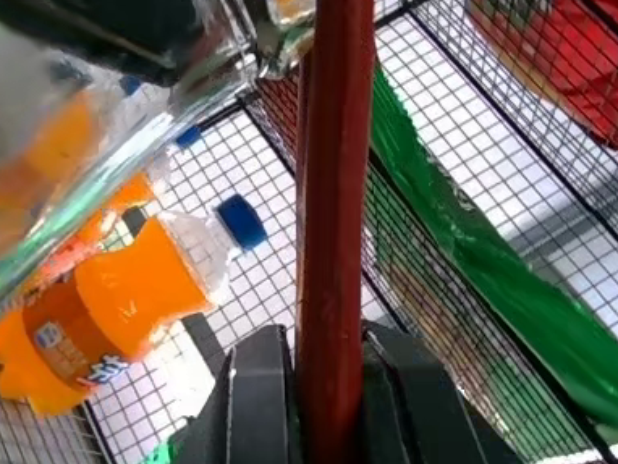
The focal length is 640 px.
deeper of the spot at pixel (541,324) and the red handle at (337,222): the spot at pixel (541,324)
measured distance the red handle at (337,222) to the spot at pixel (120,317): 270 millimeters
the spot at pixel (220,235) distance from viewpoint: 333 millimeters
the spot at pixel (120,317) depth (from camera): 315 millimeters
the spot at pixel (46,456) z-depth: 318 millimeters
